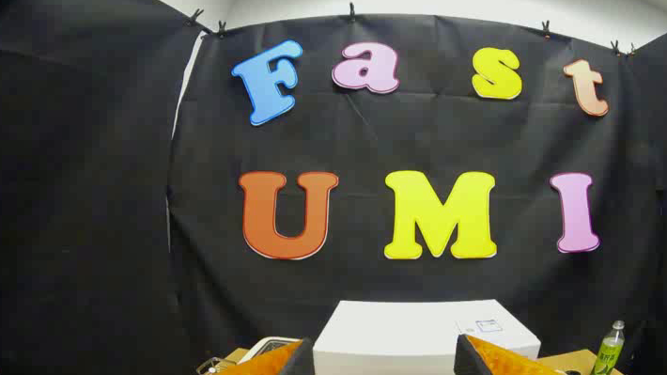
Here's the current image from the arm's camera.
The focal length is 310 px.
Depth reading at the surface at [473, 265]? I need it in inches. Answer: 30.1 inches
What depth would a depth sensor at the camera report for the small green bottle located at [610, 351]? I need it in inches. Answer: 13.8 inches
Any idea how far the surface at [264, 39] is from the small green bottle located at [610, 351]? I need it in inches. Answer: 60.0 inches
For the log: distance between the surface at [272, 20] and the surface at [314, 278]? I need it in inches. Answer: 43.3 inches
